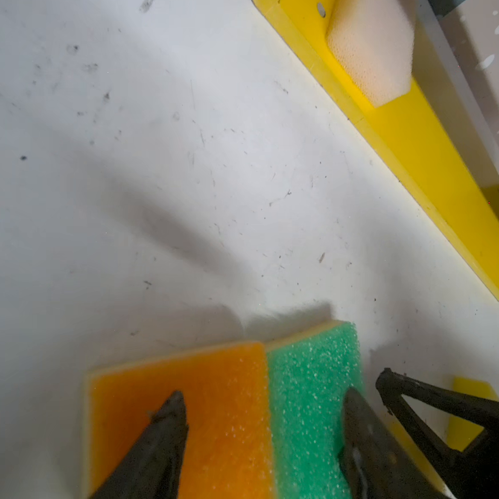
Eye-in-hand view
Q: With the camera looking straight north, which compass direction, east or west, leads from the orange sponge located at [218, 408] toward the green sponge located at [312, 386]?
(1) east
(2) west
A: 1
Q: Drawing a vertical divider line midway between the orange sponge located at [218, 408] and the cream sponge located at [369, 45], which side of it is the orange sponge located at [218, 408] on, left or right?
(1) left
(2) right
A: 1
Q: To stretch a string straight from the camera to one object, which needs the longer string, the cream sponge located at [369, 45] or the orange sponge located at [218, 408]?
(1) the cream sponge
(2) the orange sponge
A: 1
Q: Suppose a radar at the camera lens pinged once. Would the echo off the orange sponge located at [218, 408] arrive before the echo off the cream sponge located at [369, 45]?
(1) yes
(2) no
A: 1
